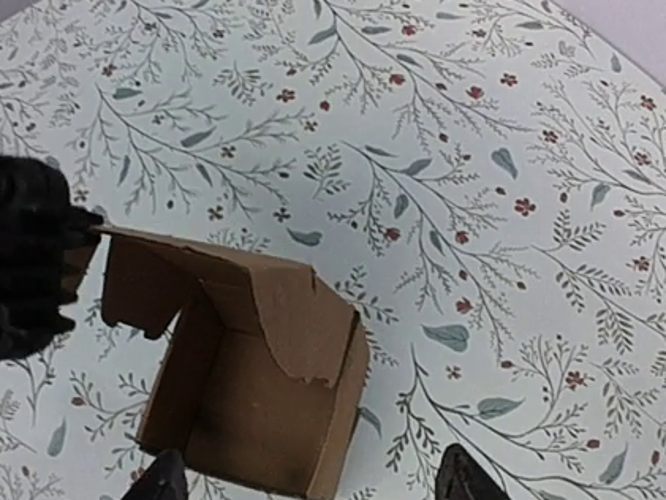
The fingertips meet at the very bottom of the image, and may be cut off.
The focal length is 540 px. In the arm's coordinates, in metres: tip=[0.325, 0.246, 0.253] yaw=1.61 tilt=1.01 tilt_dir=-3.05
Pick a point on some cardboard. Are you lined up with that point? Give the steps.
Cardboard: at (261, 377)
Going straight down, the gripper lands at: (345, 498)
Gap right in the picture ≈ -0.054 m
Gap up in the picture ≈ 0.084 m
Picture right, in the arm's axes = (cos(yaw), sin(yaw)) = (cos(1.61), sin(1.61)) = (-0.039, 0.999)
Picture up, in the arm's axes = (-sin(yaw), cos(yaw)) = (-0.999, -0.039)
Move = gap right · picture right + gap up · picture up = -0.054 · (-0.039, 0.999) + 0.084 · (-0.999, -0.039) = (-0.082, -0.057) m
New position = tip + move = (0.325, 0.246) + (-0.082, -0.057) = (0.243, 0.189) m
Length of the move = √((-0.082)² + (-0.057)²) = 0.100 m
Lined up (within 0.02 m)? 0.100 ≥ 0.02, so no
